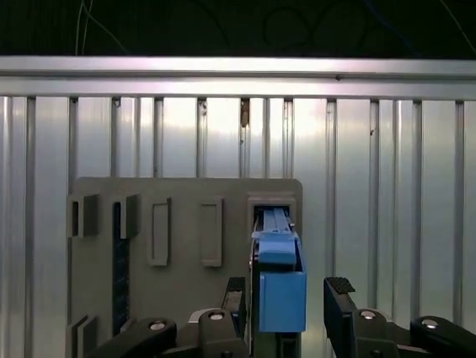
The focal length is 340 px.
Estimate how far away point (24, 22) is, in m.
1.149
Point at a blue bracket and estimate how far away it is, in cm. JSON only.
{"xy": [283, 277], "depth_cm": 14.9}
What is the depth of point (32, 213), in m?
0.311
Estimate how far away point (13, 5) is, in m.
1.148
